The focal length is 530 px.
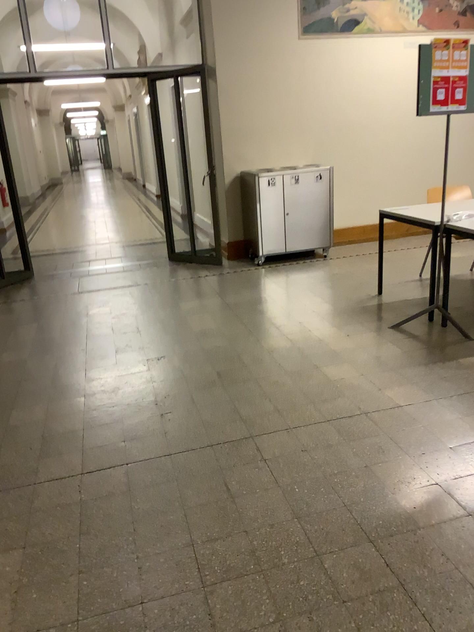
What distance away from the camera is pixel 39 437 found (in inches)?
106

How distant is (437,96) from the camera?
10.8ft

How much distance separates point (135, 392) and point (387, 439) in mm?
1451

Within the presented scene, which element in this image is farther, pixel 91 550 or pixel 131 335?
pixel 131 335

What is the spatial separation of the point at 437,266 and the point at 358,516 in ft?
7.04

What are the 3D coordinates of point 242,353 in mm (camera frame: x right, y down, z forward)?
(40, 294, 3520)

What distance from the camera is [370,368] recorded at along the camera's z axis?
315 centimetres

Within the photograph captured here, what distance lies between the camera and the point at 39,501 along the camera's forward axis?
2.19m

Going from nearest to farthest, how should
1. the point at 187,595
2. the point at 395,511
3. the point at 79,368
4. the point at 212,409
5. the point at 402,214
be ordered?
the point at 187,595, the point at 395,511, the point at 212,409, the point at 79,368, the point at 402,214

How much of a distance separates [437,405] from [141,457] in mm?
1498

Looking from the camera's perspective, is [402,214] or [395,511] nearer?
[395,511]

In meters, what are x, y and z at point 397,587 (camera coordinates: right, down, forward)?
(0.51, 0.87, 1.65)

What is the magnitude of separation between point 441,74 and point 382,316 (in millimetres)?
1679

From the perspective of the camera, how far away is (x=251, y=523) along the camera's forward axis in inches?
77.5

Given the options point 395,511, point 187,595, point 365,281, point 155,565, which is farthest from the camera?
point 365,281

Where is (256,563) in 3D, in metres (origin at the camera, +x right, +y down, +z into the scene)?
(0.07, 0.86, 1.78)

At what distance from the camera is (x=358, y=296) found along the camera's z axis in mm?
4484

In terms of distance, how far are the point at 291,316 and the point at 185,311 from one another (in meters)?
0.92

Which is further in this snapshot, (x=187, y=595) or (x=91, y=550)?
(x=91, y=550)

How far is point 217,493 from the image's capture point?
84.6 inches

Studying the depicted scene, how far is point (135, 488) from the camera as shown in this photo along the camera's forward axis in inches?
87.4

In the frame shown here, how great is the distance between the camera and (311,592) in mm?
1658

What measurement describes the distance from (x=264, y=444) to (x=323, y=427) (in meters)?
0.31
